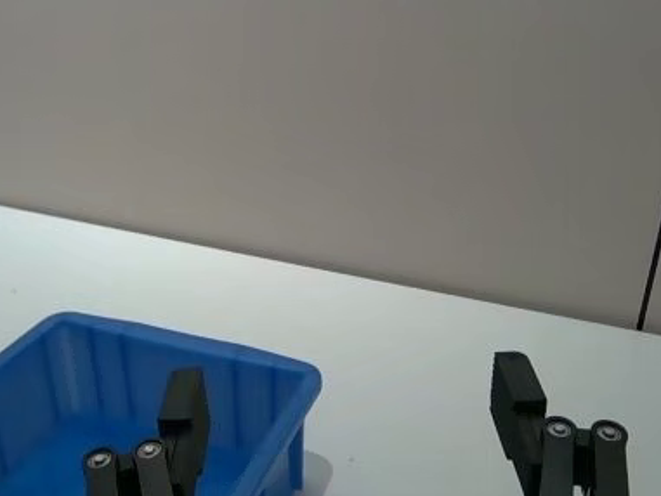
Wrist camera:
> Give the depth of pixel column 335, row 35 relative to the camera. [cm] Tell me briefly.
Looks like 54.5cm.
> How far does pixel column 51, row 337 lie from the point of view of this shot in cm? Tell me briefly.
Estimated at 41.3cm.
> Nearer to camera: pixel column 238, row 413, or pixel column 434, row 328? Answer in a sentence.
That would be pixel column 238, row 413.
